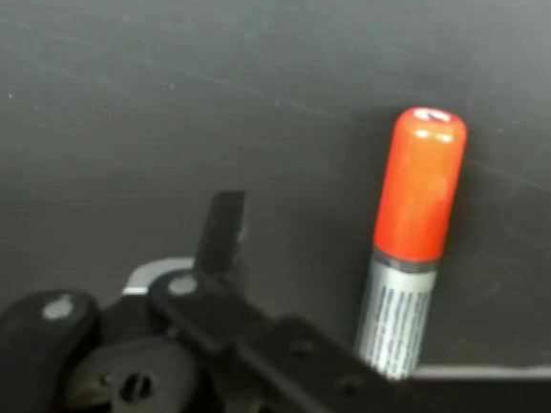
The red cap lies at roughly 17.0 cm from the camera.
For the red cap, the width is 1.8 cm.
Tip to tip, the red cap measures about 3.9 cm.
